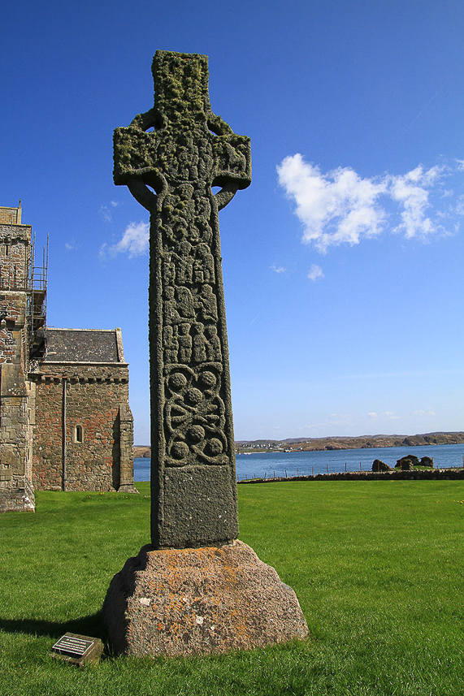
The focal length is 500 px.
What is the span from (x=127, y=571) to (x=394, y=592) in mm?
2908

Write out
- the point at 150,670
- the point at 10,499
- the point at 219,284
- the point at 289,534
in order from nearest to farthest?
1. the point at 150,670
2. the point at 219,284
3. the point at 289,534
4. the point at 10,499

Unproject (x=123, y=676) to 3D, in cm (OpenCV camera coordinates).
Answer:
(-66, 200, 305)

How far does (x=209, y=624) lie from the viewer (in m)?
3.49

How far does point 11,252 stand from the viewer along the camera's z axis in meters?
23.7

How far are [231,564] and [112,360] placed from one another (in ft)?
80.7

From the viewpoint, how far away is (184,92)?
16.7 ft

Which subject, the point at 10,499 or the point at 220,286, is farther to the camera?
the point at 10,499

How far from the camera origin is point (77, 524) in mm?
12461

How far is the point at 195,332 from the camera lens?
450 centimetres

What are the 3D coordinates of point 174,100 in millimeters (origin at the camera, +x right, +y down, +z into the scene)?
(-579, -2488, 5027)

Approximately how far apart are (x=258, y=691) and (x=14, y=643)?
200 cm

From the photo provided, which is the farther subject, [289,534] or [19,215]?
[19,215]

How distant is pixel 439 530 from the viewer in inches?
365

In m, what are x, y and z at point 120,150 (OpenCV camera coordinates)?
(-1.07, -1.89, 4.80)

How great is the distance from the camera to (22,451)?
642 inches

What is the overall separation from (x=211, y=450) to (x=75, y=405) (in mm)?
23174

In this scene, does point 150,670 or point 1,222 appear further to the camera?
point 1,222

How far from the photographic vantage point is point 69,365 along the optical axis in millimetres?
26188

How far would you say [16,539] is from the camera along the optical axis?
400 inches

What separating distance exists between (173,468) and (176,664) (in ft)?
4.62

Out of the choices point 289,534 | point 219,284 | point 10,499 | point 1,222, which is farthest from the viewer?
point 1,222

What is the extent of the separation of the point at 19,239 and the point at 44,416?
28.9ft
